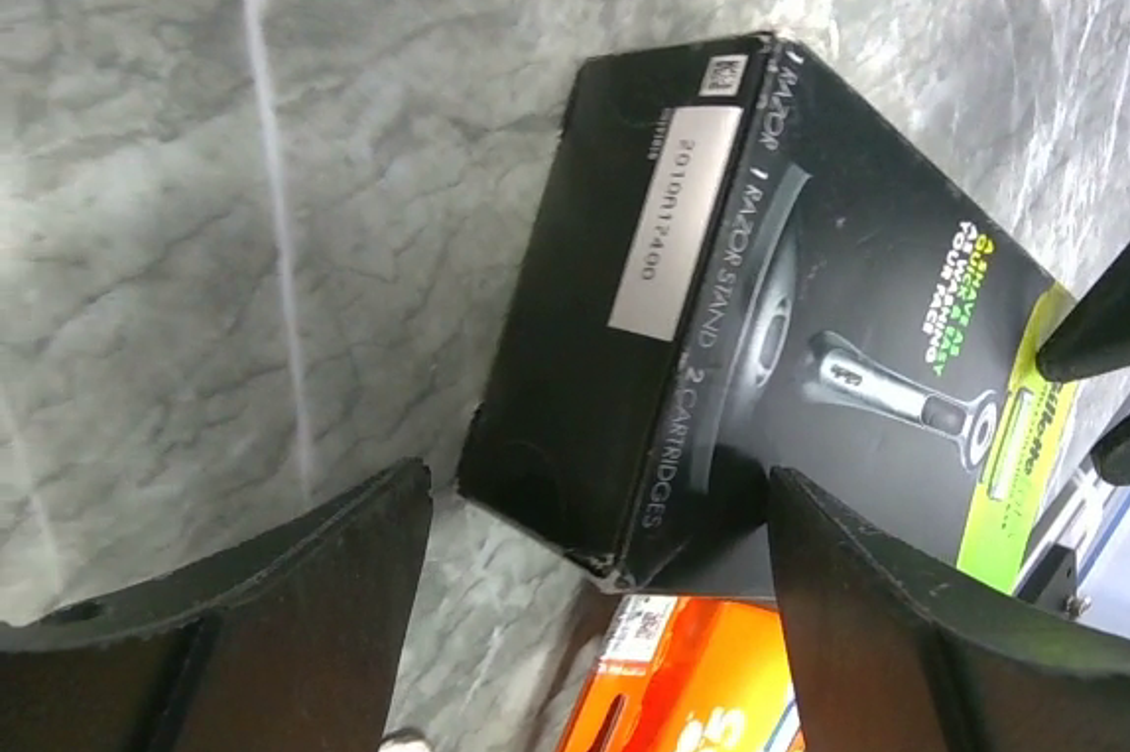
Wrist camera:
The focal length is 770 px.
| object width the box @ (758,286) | 96 mm |
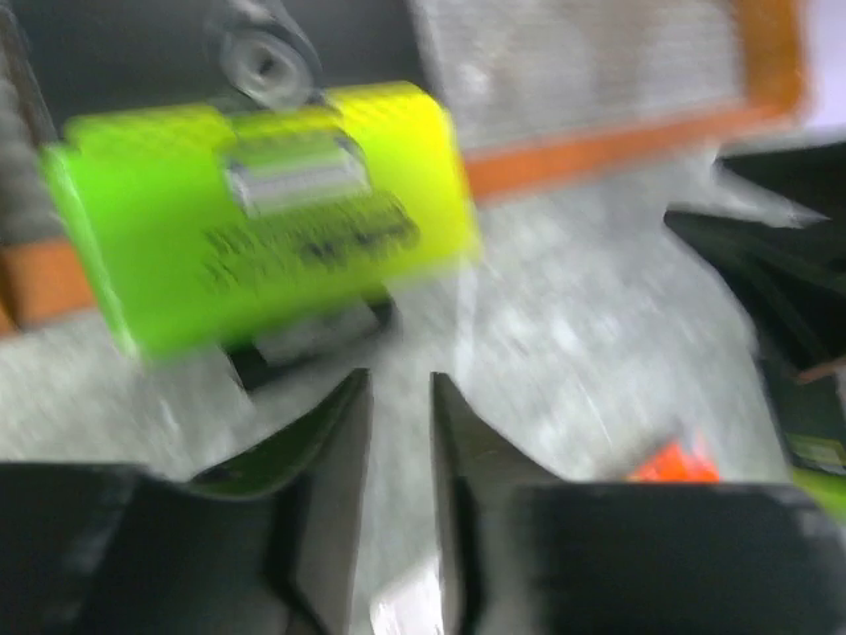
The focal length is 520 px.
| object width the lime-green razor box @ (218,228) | 49 mm |
